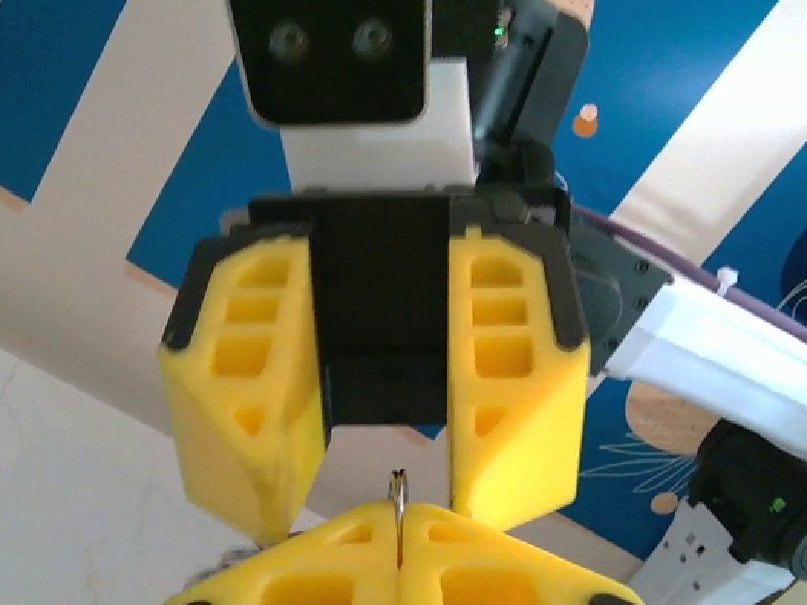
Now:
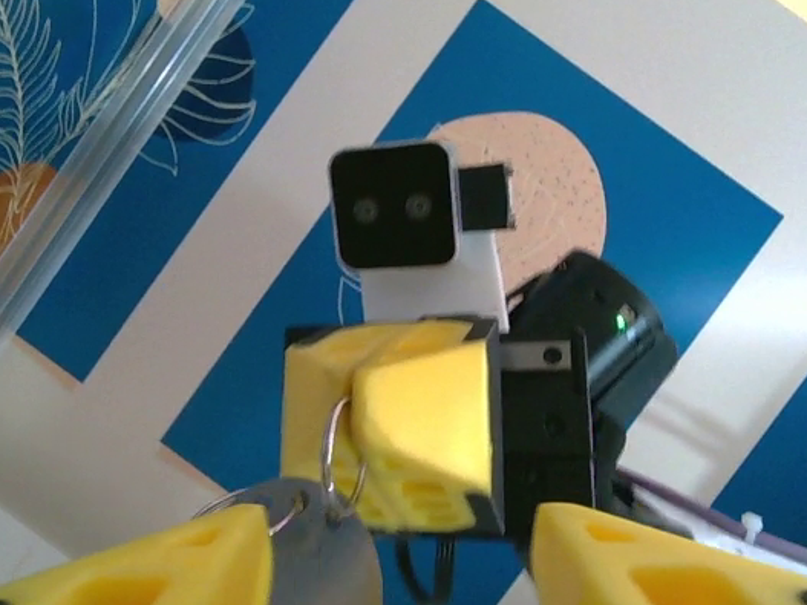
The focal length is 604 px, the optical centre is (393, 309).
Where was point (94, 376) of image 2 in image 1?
[41, 194]
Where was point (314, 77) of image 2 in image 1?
out of view
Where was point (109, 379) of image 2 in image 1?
[58, 196]
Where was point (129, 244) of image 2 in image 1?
[49, 38]
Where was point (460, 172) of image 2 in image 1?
moved
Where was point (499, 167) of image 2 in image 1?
moved
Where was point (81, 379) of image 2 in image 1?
[28, 198]
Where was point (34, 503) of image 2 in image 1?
[7, 327]
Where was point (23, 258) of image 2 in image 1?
out of view
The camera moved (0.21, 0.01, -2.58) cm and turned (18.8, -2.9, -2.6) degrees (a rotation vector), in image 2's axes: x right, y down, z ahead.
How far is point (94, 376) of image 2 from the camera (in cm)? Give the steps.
In image 1: (41, 194)
Lens distortion: small
With the camera's turn undone = (41, 194) rotated by (-18.8, 2.9, 2.6) degrees = (86, 380)
Disparity in x = 86 − 94 = -8 px, too small to triangulate
Depth ≈ 68.4 cm
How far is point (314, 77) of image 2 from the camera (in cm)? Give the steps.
In image 1: out of view, so can't triangulate
Depth ≈ 66.9 cm
